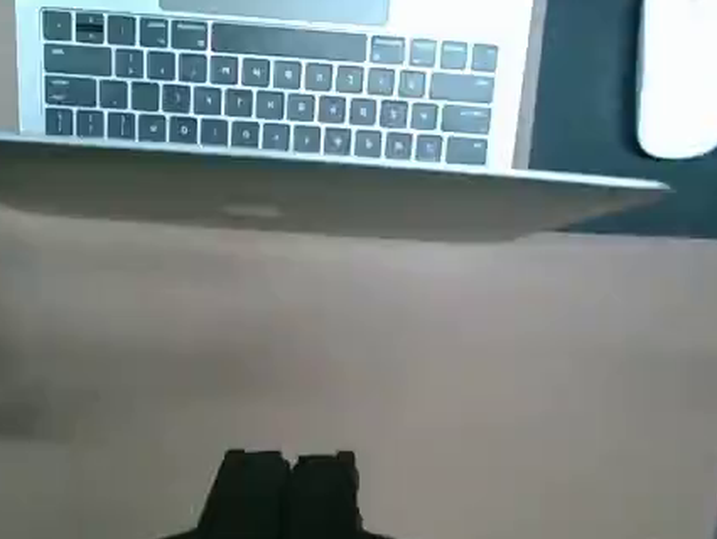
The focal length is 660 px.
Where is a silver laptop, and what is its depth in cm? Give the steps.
Pixel: (316, 16)
Edge pixels: (17, 21), (528, 21)
Apparent span = 528 - 17 = 511 px
True span ≈ 30.6 cm
Depth = focal length · true span / apparent span = 660 · 30.6 / 511 = 39.5 cm
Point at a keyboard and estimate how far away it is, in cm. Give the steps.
Pixel: (132, 78)
Edge pixels: (44, 70), (490, 106)
Apparent span = √((490 - 44)² + (106 - 70)²) = 447 px
True span ≈ 27.2 cm
Depth = focal length · true span / apparent span = 660 · 27.2 / 447 = 40.2 cm
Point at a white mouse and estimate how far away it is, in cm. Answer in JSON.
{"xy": [690, 48], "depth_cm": 37.9}
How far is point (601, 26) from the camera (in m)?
0.398
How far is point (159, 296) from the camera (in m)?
0.429
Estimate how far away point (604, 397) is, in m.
0.453
